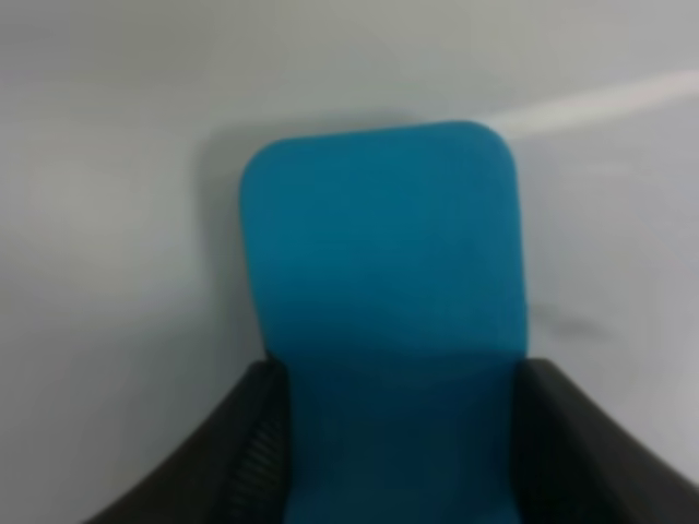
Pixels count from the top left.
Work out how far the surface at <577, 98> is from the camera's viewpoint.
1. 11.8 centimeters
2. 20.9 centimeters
1
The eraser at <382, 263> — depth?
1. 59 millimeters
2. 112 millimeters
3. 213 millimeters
2
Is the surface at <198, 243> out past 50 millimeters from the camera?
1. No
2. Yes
2
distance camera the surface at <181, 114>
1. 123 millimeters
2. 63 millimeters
1
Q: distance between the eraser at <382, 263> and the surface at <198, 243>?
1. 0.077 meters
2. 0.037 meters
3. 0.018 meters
2
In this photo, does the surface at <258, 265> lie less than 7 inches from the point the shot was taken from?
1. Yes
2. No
1
